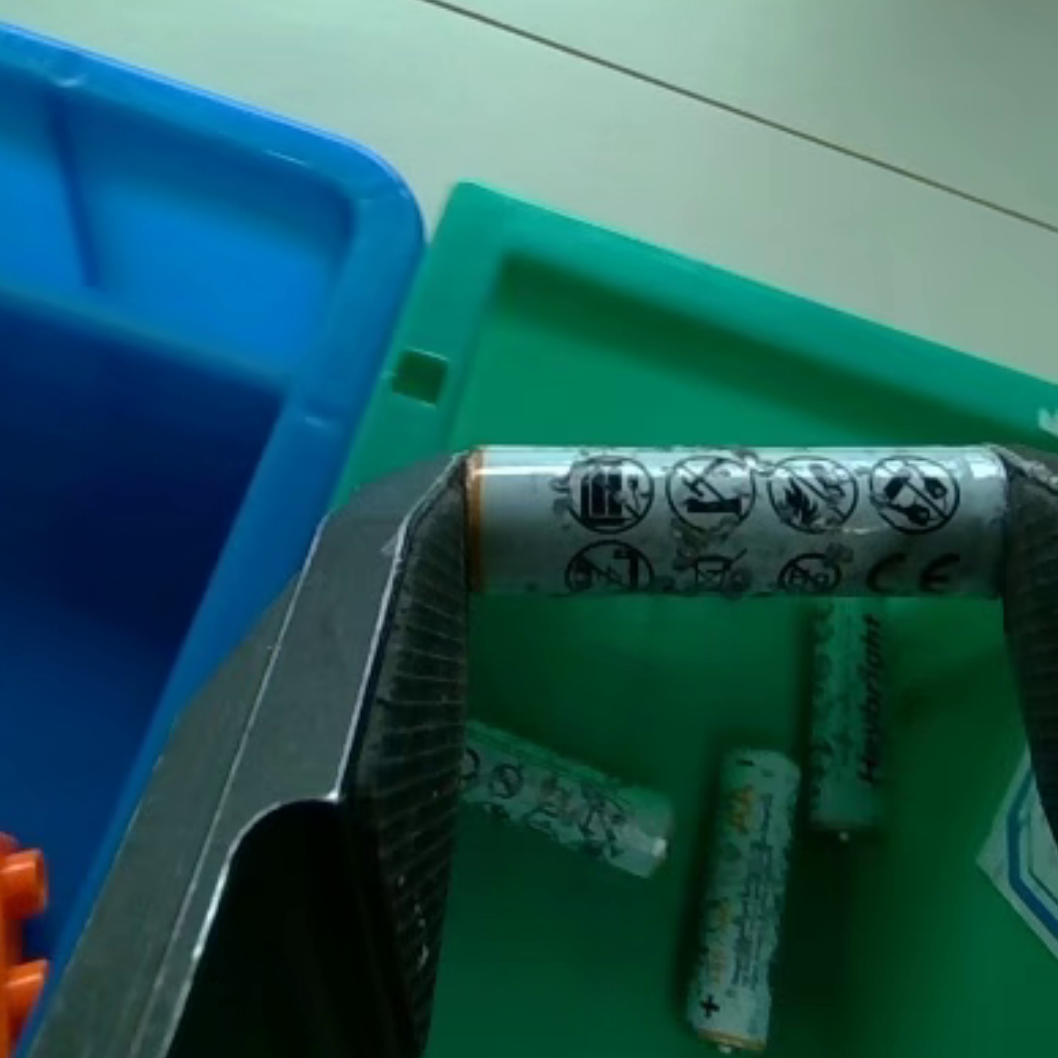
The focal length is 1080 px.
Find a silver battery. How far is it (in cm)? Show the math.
Location: (726, 1010)
Edges: (708, 895), (783, 904)
Size in the image = sqrt((783 - 708)^2 + (904 - 895)^2) = 76 px
Real size ≈ 1.3 cm
Distance from the camera = focal length * real size / size in the image = 1080 * 1.3 / 76 = 18.5 cm
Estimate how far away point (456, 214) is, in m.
0.150
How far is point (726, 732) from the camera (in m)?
0.198
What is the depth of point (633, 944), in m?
0.181
